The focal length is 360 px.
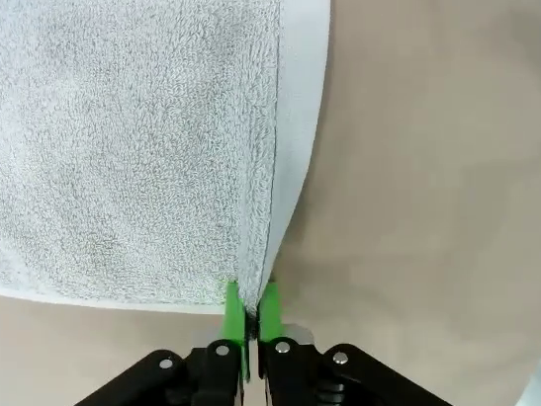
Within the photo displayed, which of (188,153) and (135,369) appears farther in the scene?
(188,153)

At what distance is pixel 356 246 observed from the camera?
0.144 meters

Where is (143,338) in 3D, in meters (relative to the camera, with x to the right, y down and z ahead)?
(-0.065, 0.070, 0.168)

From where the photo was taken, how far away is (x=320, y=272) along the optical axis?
149 mm

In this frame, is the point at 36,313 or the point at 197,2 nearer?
the point at 197,2

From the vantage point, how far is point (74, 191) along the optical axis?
0.142m

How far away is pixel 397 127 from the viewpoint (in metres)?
0.127

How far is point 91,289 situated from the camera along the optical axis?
16.0 centimetres

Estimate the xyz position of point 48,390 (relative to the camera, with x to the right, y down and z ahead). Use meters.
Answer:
(-0.157, 0.134, 0.196)

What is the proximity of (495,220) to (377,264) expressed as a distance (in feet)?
0.190

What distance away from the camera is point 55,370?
186mm

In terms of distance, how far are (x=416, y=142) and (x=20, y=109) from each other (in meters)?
0.169

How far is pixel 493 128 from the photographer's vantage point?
0.124 m

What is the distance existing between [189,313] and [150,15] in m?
0.130

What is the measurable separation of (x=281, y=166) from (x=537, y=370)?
0.699ft

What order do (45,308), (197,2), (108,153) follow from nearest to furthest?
1. (197,2)
2. (108,153)
3. (45,308)

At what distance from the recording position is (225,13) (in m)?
0.116

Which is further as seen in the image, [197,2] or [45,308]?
[45,308]

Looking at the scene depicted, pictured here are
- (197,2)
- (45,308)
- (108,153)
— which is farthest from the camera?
(45,308)

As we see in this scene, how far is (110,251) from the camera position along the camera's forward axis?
151 millimetres

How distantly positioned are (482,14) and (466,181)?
0.068 metres

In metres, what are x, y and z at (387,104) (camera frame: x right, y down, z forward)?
(0.043, -0.036, 0.124)

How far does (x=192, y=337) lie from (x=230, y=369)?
0.261 ft
